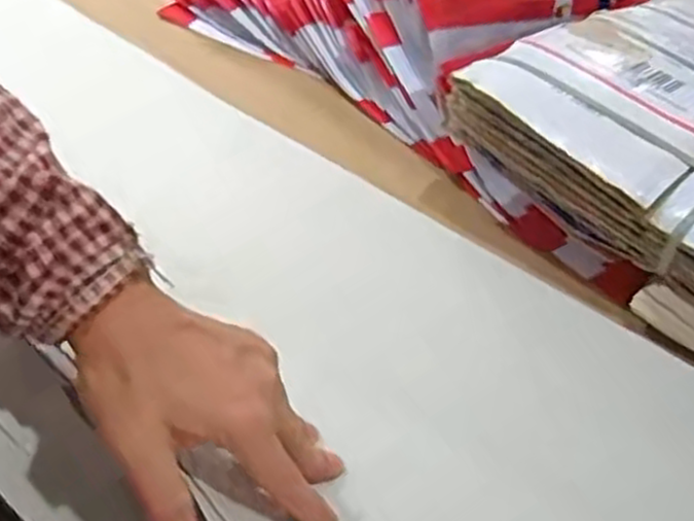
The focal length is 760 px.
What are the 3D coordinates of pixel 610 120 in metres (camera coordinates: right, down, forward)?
(0.217, -0.115, 0.602)

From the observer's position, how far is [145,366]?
1.134 feet

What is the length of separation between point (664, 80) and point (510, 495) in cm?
40.7

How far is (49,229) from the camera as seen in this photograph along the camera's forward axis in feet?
1.118

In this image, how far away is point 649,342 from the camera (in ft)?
1.862

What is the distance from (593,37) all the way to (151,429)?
56.4 centimetres

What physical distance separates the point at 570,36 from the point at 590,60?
1.64 inches

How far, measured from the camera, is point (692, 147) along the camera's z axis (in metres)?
0.581

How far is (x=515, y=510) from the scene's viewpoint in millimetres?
469

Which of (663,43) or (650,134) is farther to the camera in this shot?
(663,43)

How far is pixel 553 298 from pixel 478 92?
182 millimetres

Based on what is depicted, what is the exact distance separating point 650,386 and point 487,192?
0.831 ft

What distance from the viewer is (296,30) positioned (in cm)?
89.7

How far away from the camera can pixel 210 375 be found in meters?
0.359

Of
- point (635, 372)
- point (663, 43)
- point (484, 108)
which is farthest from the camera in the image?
point (663, 43)

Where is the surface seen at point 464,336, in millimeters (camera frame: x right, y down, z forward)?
(88, 55, 559)

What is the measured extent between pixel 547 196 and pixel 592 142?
0.200ft

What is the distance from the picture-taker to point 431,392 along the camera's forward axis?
527mm

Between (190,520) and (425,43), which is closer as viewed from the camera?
(190,520)

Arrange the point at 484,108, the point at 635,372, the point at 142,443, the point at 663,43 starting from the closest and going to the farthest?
the point at 142,443 → the point at 635,372 → the point at 484,108 → the point at 663,43

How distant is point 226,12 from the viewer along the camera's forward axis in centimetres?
94.3

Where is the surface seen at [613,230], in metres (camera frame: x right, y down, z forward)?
(0.211, -0.024, 0.581)
